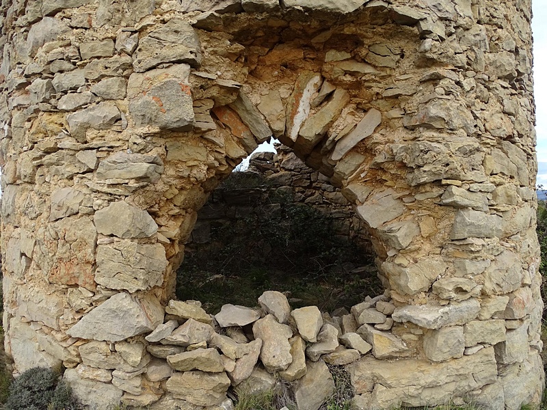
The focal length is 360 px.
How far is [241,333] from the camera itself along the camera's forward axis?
3074mm

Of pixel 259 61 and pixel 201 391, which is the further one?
pixel 259 61

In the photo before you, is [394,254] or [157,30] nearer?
[157,30]

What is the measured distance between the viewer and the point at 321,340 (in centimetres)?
307

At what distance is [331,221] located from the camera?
6.31 meters

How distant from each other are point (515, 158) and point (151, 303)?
131 inches

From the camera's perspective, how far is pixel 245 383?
2.79 meters

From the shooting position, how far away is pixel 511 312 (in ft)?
9.95

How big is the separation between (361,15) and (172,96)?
1.58 m

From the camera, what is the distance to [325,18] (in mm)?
2760

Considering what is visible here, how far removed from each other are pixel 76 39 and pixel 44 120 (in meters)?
0.69

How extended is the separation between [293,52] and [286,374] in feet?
8.88

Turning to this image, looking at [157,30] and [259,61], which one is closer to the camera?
[157,30]

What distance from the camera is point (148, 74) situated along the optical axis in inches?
107

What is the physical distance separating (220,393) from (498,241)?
2530 millimetres

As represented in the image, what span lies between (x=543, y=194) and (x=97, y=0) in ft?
24.1

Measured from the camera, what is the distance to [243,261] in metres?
5.97

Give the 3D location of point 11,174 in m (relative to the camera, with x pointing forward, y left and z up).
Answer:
(3.30, 2.39, 0.28)

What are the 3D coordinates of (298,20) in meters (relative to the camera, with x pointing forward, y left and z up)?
(2.79, -0.19, 1.42)

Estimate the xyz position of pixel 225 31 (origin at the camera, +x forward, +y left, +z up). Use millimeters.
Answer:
(2844, 379, 1368)

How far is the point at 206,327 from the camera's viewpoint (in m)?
2.89
